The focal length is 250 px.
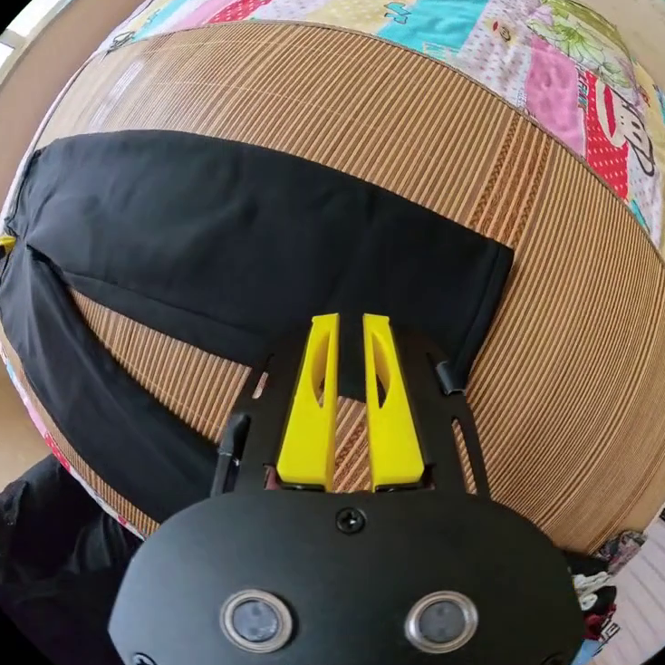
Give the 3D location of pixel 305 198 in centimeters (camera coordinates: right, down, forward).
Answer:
(-2.9, -13.7, 23.9)

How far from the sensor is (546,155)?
0.674 ft

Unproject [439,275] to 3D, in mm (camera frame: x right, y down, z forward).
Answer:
(108, -57, 238)

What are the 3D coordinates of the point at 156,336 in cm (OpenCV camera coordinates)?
(-21.8, 0.6, 27.3)

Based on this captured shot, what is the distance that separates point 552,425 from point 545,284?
186mm

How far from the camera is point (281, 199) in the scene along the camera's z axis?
24.1 centimetres

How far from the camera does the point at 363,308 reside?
0.805 feet

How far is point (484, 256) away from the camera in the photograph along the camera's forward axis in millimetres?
230

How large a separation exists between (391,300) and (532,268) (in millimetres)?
176

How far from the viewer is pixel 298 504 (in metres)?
0.049

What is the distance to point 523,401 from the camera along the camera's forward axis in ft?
0.797

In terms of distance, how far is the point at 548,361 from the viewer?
0.236 m

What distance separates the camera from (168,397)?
0.279 m

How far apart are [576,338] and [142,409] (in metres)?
0.562

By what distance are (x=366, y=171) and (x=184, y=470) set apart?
16.32 inches

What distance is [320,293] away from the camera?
0.813ft

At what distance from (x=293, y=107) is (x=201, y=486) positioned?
0.478 metres

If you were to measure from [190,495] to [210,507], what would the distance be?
1.090 ft
